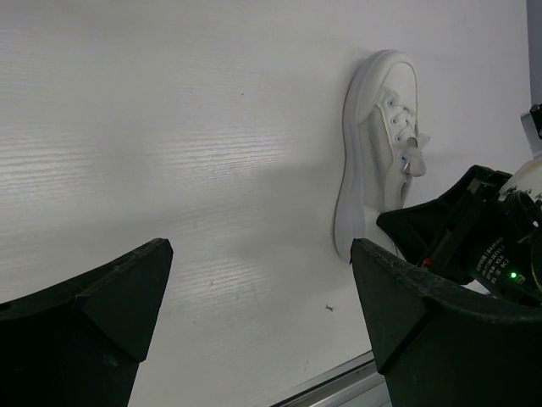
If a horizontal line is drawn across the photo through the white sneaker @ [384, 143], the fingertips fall below it.
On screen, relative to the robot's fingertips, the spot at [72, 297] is lower.
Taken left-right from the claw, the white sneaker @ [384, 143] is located 12.1 centimeters right.
